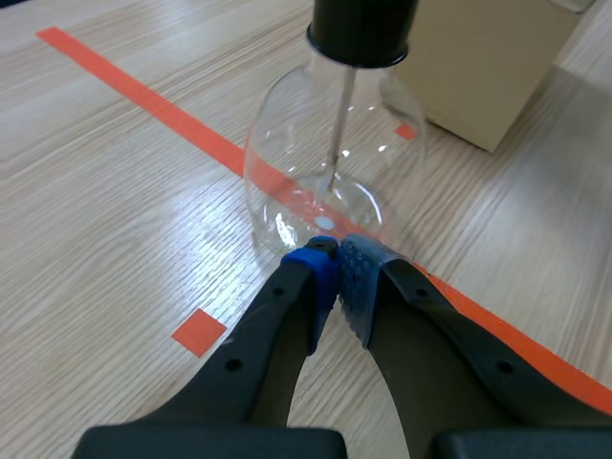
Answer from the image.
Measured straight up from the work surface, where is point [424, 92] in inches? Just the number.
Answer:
0.8
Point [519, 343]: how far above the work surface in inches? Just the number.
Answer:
0.0
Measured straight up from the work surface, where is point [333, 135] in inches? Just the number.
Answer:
3.4
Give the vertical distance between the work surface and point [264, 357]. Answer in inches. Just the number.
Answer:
4.8
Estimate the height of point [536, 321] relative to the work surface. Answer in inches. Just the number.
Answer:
0.0
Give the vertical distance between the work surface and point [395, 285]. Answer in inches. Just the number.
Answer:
4.3
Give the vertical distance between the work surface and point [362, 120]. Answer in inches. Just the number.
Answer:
3.6
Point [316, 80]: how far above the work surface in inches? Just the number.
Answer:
4.1
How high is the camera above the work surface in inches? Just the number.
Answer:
7.5
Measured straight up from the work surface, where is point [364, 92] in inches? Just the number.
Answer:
4.1
